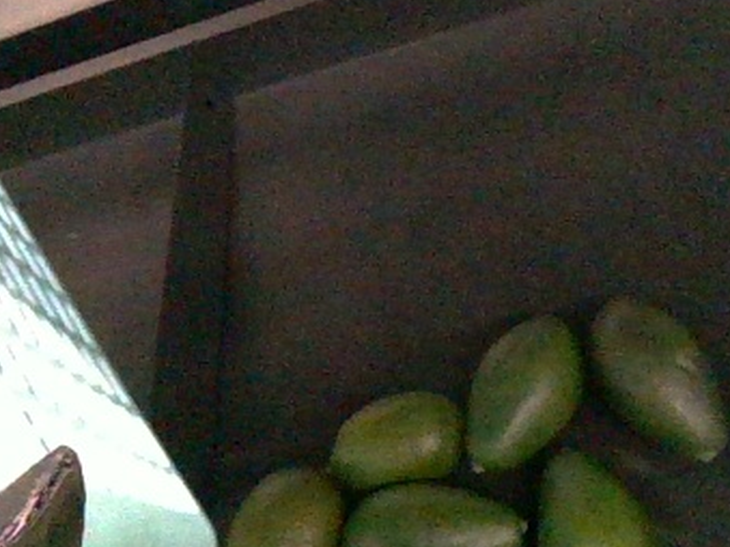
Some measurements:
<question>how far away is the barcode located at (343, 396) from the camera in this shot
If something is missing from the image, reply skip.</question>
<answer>skip</answer>
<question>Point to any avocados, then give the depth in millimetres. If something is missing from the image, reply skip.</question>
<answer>(427, 533), 447 millimeters</answer>
